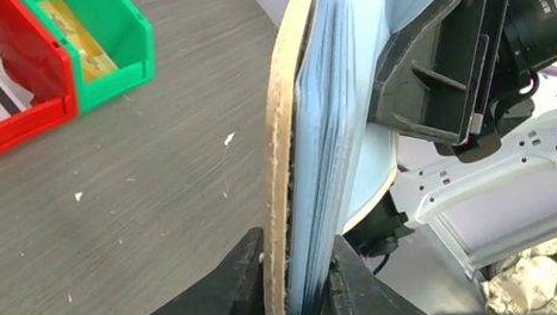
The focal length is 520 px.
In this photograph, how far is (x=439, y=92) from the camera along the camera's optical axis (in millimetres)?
218

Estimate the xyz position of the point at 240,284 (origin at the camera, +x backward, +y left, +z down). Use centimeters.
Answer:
(-9.9, 0.7, 2.4)

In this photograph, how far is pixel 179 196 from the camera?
0.611 metres

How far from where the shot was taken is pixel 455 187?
0.582m

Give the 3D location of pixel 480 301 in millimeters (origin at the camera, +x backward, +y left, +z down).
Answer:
(-911, -368, 262)

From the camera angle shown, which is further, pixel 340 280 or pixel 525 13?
pixel 525 13

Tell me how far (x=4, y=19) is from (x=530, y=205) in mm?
808

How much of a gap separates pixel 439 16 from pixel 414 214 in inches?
17.08

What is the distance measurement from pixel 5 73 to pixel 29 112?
0.085m

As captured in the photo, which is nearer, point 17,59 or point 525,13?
point 525,13

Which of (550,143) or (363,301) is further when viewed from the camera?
(550,143)

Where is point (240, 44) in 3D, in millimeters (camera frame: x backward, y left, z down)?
(-830, 59, -178)

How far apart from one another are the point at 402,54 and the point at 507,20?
147mm

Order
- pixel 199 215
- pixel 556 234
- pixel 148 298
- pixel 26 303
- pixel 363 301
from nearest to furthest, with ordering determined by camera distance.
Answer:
pixel 363 301 < pixel 26 303 < pixel 148 298 < pixel 199 215 < pixel 556 234

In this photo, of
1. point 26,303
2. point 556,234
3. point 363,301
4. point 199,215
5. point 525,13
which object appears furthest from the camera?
point 556,234

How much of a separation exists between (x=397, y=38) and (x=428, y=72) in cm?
3.0

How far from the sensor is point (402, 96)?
18.5 centimetres

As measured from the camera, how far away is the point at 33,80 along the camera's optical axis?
0.540 m

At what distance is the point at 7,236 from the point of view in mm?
469

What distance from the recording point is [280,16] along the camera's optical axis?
93.4cm

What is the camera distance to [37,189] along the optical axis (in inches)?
20.01

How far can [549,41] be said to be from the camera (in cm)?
28.1

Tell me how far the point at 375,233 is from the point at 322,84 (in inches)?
21.15
